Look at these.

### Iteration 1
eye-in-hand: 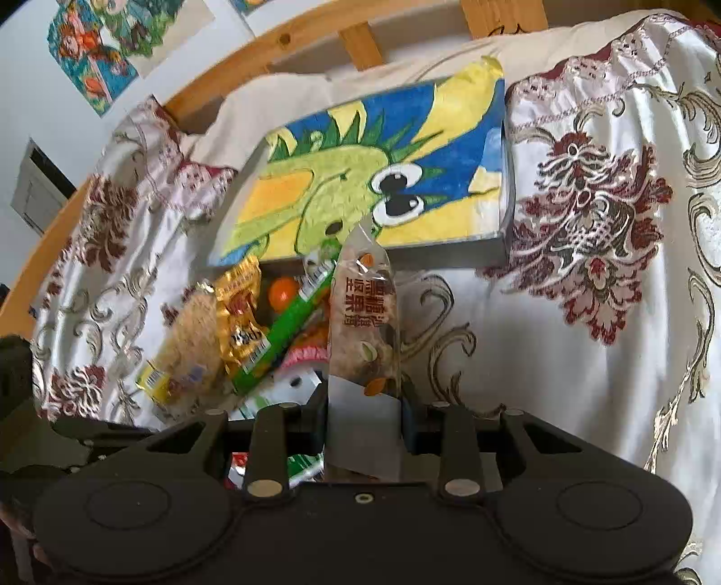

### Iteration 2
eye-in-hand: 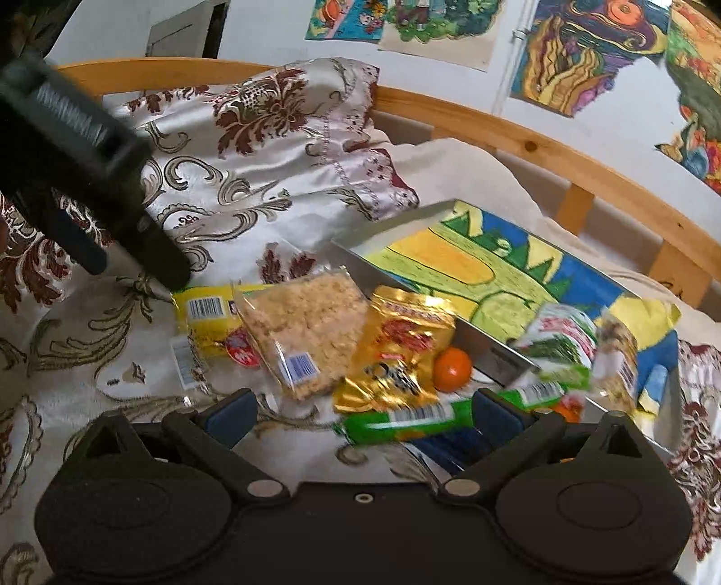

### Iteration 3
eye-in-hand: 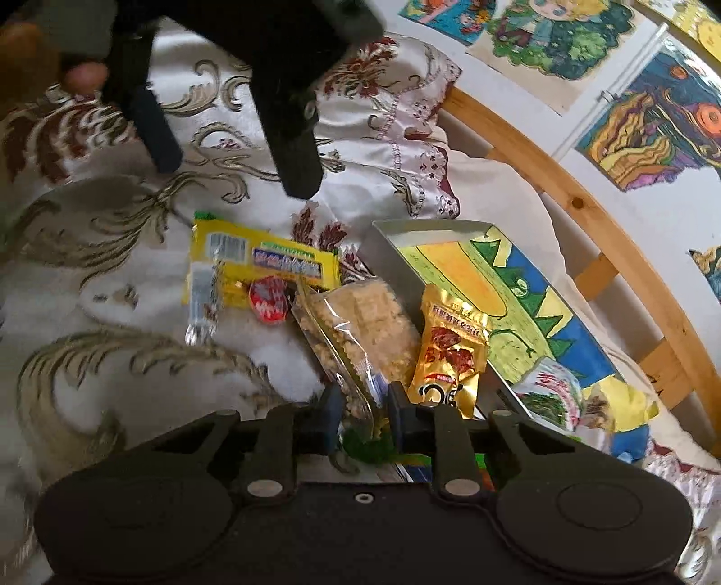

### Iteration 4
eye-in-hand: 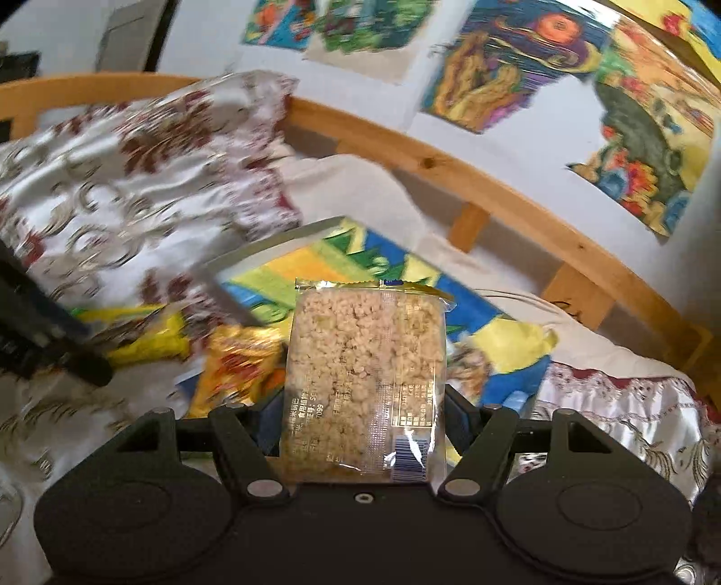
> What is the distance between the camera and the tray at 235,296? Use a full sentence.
Looking through the camera, the tray at 235,296 is about 12.2 in away.
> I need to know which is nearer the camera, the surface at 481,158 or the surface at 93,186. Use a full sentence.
Checking the surface at 481,158 against the surface at 93,186, the one with less depth is the surface at 93,186.
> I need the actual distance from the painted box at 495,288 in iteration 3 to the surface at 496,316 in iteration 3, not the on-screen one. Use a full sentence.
As the crow flies, the painted box at 495,288 in iteration 3 to the surface at 496,316 in iteration 3 is 2.2 in.
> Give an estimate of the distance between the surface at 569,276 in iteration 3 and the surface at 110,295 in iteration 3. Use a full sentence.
The actual distance between the surface at 569,276 in iteration 3 and the surface at 110,295 in iteration 3 is close to 21.5 in.
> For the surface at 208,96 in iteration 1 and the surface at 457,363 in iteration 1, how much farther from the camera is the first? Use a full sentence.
The distance from the camera to the surface at 208,96 in iteration 1 exceeds that to the surface at 457,363 in iteration 1 by 12.7 in.
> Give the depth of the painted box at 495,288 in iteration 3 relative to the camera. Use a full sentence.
The range from the camera to the painted box at 495,288 in iteration 3 is 15.2 in.
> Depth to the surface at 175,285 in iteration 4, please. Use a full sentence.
The camera sees the surface at 175,285 in iteration 4 at a depth of 12.5 in.
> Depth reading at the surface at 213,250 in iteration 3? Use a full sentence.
Looking through the camera, the surface at 213,250 in iteration 3 is about 6.9 in away.
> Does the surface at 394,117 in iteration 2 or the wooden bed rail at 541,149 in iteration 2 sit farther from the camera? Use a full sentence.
Of the surface at 394,117 in iteration 2 and the wooden bed rail at 541,149 in iteration 2, the more remote from the camera is the surface at 394,117 in iteration 2.
